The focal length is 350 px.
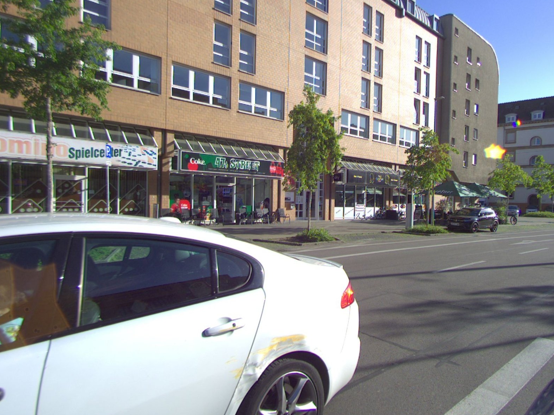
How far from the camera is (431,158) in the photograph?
71.8 feet

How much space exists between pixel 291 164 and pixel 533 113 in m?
62.6

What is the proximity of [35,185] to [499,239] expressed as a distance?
821 inches

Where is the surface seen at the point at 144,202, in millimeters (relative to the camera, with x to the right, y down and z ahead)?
(-6618, -244, 17486)

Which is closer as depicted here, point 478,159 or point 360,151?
point 360,151

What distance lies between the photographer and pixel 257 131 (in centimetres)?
2041

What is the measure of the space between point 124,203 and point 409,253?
42.6 ft

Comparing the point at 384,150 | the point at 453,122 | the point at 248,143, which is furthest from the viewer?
the point at 453,122

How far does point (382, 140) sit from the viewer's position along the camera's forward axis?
92.6 ft

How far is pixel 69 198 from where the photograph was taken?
15.4m

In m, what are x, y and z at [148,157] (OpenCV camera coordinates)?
(-5.88, -2.23, 16.09)

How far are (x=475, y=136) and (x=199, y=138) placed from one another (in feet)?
104

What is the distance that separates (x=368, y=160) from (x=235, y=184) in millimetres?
11549

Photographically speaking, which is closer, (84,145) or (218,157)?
(84,145)

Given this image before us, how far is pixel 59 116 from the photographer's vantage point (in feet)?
49.3

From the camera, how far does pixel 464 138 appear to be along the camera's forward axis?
119 feet

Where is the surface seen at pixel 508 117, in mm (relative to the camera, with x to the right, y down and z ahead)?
(40649, -15238, 60060)

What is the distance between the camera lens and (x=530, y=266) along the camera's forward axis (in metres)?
8.77

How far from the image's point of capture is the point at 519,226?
2611 cm

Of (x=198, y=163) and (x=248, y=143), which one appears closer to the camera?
(x=198, y=163)

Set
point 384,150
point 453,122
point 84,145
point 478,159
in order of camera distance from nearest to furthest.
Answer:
point 84,145 → point 384,150 → point 453,122 → point 478,159

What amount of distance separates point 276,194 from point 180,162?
713cm

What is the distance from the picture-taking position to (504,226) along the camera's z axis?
86.6ft
